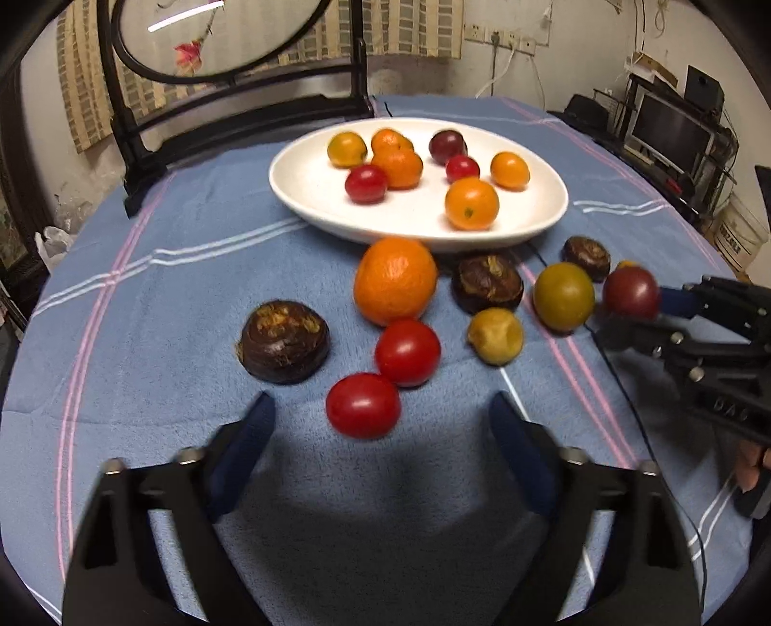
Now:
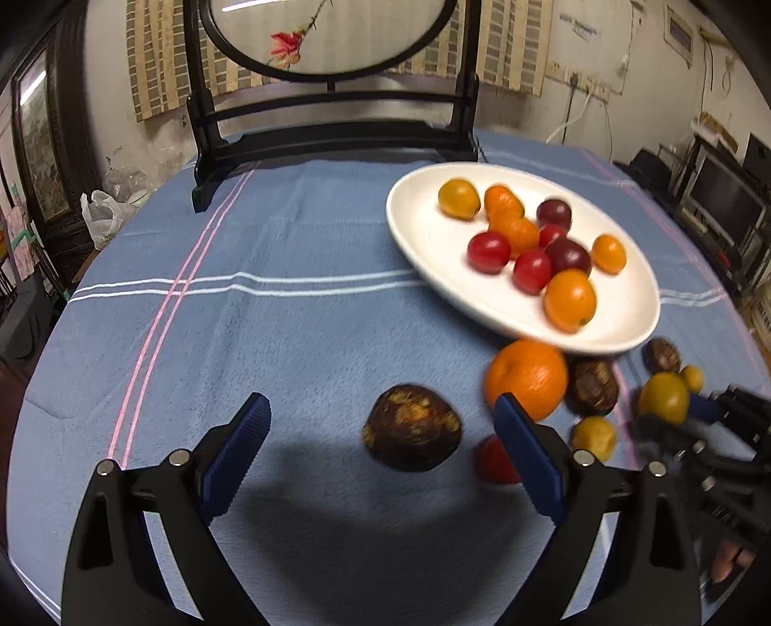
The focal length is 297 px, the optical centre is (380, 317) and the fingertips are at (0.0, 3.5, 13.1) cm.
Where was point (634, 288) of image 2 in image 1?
[538, 190]
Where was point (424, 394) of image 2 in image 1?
[287, 305]
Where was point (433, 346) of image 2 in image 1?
[312, 272]
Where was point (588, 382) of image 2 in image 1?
[473, 274]
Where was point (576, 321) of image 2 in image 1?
[452, 219]
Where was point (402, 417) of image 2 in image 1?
[262, 325]
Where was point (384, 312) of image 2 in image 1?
[271, 254]
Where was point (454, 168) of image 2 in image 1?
[344, 126]
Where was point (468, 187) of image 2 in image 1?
[354, 137]
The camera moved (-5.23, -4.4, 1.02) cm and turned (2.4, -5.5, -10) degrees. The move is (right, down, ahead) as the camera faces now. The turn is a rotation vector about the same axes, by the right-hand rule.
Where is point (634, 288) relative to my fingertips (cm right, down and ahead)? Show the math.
In image 1: (538, 190)
Lens distortion: too large to triangulate
Estimated depth ≈ 19.5 cm
Right of the camera ≈ 23.1 cm
Down from the camera ≈ -2.7 cm
From the fingertips = (right, down, depth) − fingertips = (23.1, -2.7, 19.5) − (0.0, 3.5, 13.1) = (23.1, -6.2, 6.4) cm
Would closing now pinch that exact spot? no
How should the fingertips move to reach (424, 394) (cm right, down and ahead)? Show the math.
In image 1: (287, 305)
Lens distortion: small
Without the rotation = (287, 305) rotated by (-2.4, 5.5, 10) degrees = (320, 304)
Shift in x = 320 − 424 = -104 px
Pixels from centre = 320 − 380 = -60 px
Depth = (focal length × move right − pixels from centre × move ahead) ÷ shift = (297 × (-5.23) − (-60) × 1.02) ÷ (-104) = (-1553.31 − (-61.2)) ÷ (-104) = -1492.11 ÷ (-104) = 14.3 cm
Right of the camera = (x − centre x) × depth ÷ focal length = (424 − 380) × 14.3 ÷ 297 = 2.1 cm
Down from the camera = (y − centre y) × depth ÷ focal length = (394 − 317) × 14.3 ÷ 297 = 3.7 cm
From the fingertips = (right, down, depth) − fingertips = (2.1, 3.7, 14.3) − (0.0, 3.5, 13.1) = (2.1, 0.2, 1.2) cm
Would closing now pinch that exact spot? maybe
